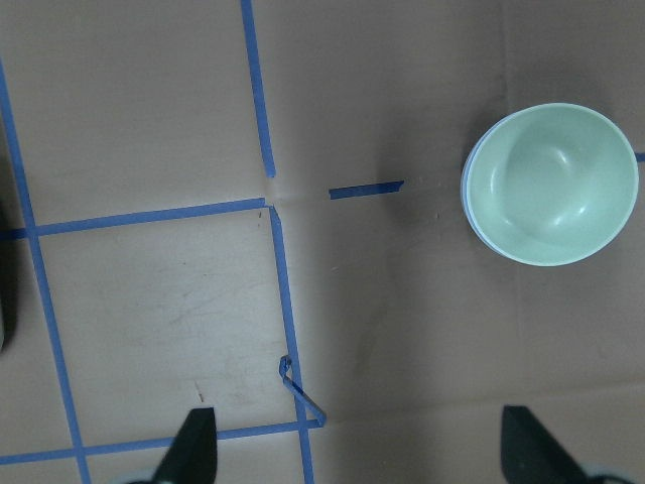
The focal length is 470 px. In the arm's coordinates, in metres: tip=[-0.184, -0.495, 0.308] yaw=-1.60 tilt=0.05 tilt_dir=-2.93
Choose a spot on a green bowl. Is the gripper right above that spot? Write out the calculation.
Green bowl: at (549, 178)
Where the gripper would land: (334, 253)
Gap right in the picture ≈ 0.208 m
Gap up in the picture ≈ 0.072 m
Picture right, in the arm's axes = (cos(yaw), sin(yaw)) = (cos(-1.60), sin(-1.60)) = (-0.029, -1.000)
Picture up, in the arm's axes = (-sin(yaw), cos(yaw)) = (1.000, -0.029)
Move = gap right * picture right + gap up * picture up = 0.208 * (-0.029, -1.000) + 0.072 * (1.000, -0.029) = (0.066, -0.210) m
Goal = tip + move = (-0.184, -0.495) + (0.066, -0.210) = (-0.118, -0.705) m
Distance to move = sqrt(0.066^2 + (-0.210)^2) = 0.220 m
Lined up (within 0.02 m)? 0.220 >= 0.02, so no
